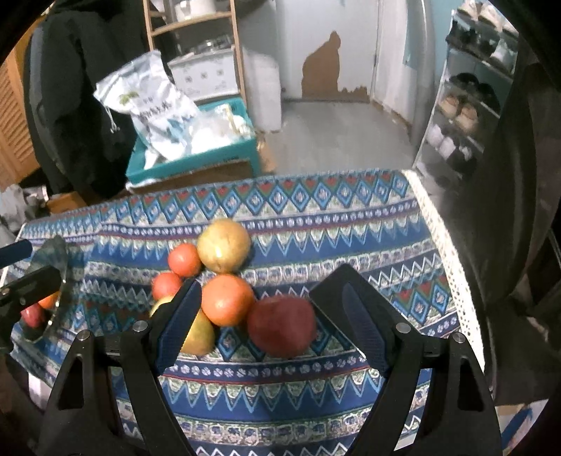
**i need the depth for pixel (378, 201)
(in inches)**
12.9 in or so.

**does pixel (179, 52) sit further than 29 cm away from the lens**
yes

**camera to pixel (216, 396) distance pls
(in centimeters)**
Somewhere near 18.4 cm.

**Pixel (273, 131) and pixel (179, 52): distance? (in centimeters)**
68.1 cm or so.

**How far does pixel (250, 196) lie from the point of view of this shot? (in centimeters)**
Close to 33.9 cm.

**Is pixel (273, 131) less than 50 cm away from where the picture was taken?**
no

